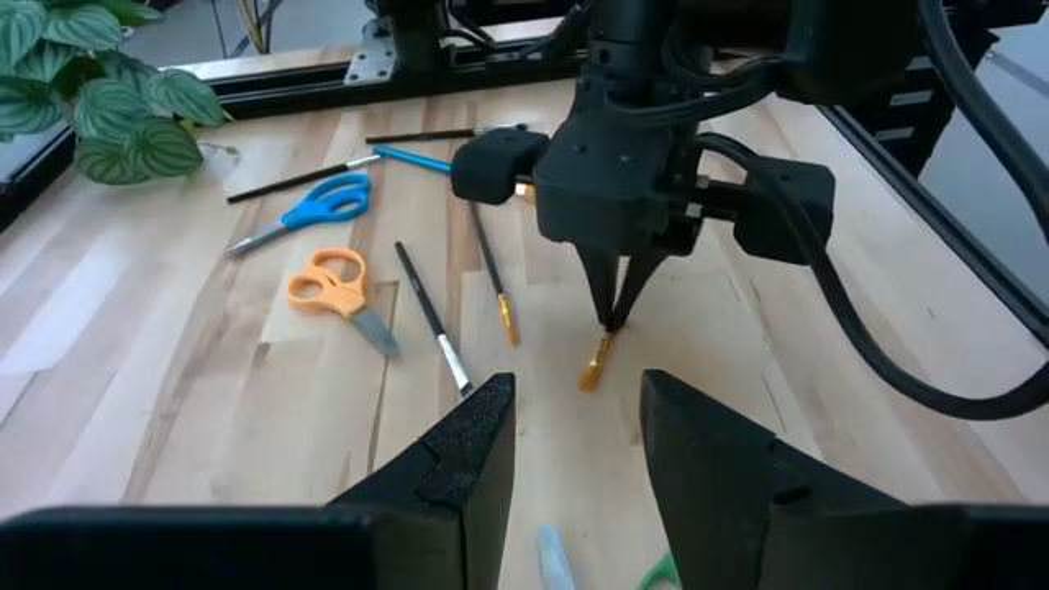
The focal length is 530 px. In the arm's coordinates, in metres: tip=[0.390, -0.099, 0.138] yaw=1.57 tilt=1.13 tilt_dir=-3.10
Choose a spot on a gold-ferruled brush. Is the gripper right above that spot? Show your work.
Gold-ferruled brush: at (599, 359)
Spot straight below the gripper: below the picture
Gap right in the picture ≈ 0.016 m
Gap up in the picture ≈ 0.125 m
Picture right, in the arm's axes = (cos(yaw), sin(yaw)) = (cos(1.57), sin(1.57)) = (0.001, 1.000)
Picture up, in the arm's axes = (-sin(yaw), cos(yaw)) = (-1.000, 0.001)
Move = gap right × picture right + gap up × picture up = 0.016 × (0.001, 1.000) + 0.125 × (-1.000, 0.001) = (-0.125, 0.016) m
Goal = tip + move = (0.390, -0.099) + (-0.125, 0.016) = (0.265, -0.083) m
Length of the move = √((-0.125)² + 0.016²) = 0.126 m
Lined up (within 0.02 m)? 0.126 ≥ 0.02, so no
